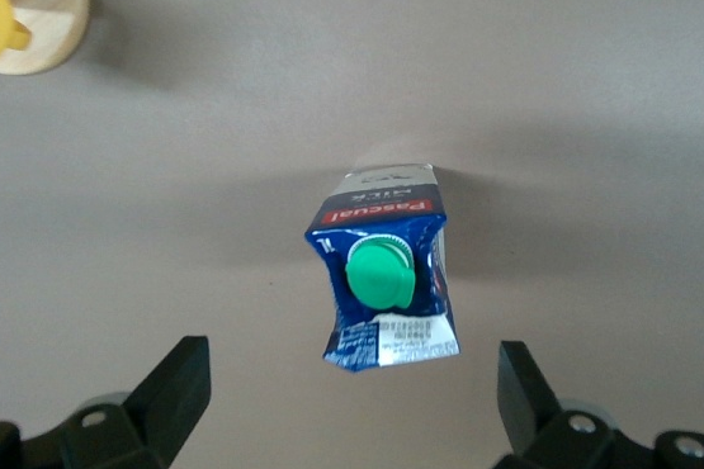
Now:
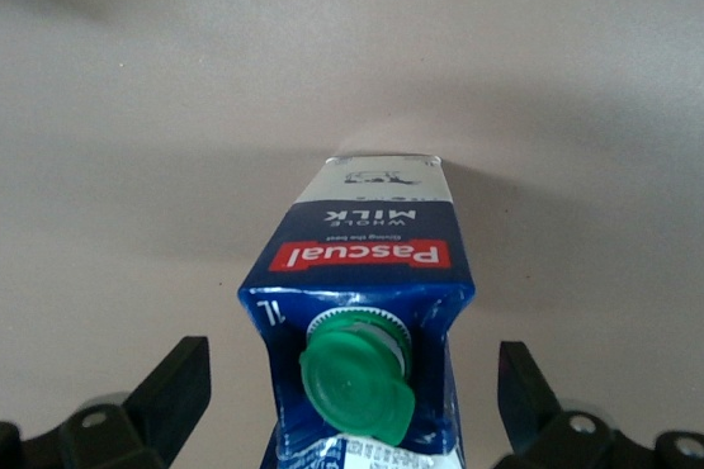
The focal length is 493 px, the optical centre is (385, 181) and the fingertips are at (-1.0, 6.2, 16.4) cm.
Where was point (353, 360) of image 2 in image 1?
[376, 261]
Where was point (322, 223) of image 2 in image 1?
[350, 201]
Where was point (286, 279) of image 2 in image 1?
[332, 226]
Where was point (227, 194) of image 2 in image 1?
[271, 210]
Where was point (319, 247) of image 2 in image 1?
[350, 210]
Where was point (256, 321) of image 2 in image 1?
[317, 251]
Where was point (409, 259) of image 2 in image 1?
[406, 208]
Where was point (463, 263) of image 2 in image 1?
[440, 207]
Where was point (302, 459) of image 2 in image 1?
[353, 334]
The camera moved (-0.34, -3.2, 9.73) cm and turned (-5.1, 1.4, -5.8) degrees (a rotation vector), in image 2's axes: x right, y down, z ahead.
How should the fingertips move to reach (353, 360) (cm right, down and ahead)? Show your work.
In image 1: (376, 261)
Lens distortion: small
With the camera's turn undone = (376, 261) rotated by (5.1, -1.4, 5.8) degrees = (358, 215)
Disparity in y = 215 − 360 = -145 px
Pixels from centre = 215 − 181 = 34 px
Depth = (focal length × move down − pixels from centre × move ahead) / disparity = (493 × (-3.2) − 34 × 9.73) / (-145) = (-1577.6 − 330.82) / (-145) = -1908.42 / (-145) = 13.2 cm
Right of the camera = (x − centre x) × depth / focal length = (353 − 385) × 13.2 / 493 = -0.9 cm
Down from the camera = (y − centre y) × depth / focal length = (360 − 181) × 13.2 / 493 = 4.8 cm
From the fingertips = (right, down, depth) − fingertips = (-0.9, 4.8, 13.2) − (-1.0, 6.2, 16.4) = (0.1, -1.4, -3.2) cm
Between the fingers? maybe
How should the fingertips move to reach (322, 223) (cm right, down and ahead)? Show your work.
In image 1: (350, 201)
Lens distortion: small
With the camera's turn undone = (350, 201) rotated by (5.1, -1.4, 5.8) degrees = (338, 153)
Disparity in y = 153 − 223 = -70 px
Pixels from centre = 153 − 181 = -28 px
Depth = (focal length × move down − pixels from centre × move ahead) / disparity = (493 × (-3.2) − (-28) × 9.73) / (-70) = (-1577.6 − (-272.44)) / (-70) = -1305.16 / (-70) = 18.6 cm
Right of the camera = (x − centre x) × depth / focal length = (322 − 385) × 18.6 / 493 = -2.4 cm
Down from the camera = (y − centre y) × depth / focal length = (223 − 181) × 18.6 / 493 = 1.6 cm
From the fingertips = (right, down, depth) − fingertips = (-2.4, 1.6, 18.6) − (-1.0, 6.2, 16.4) = (-1.4, -4.6, 2.2) cm
Between the fingers? no
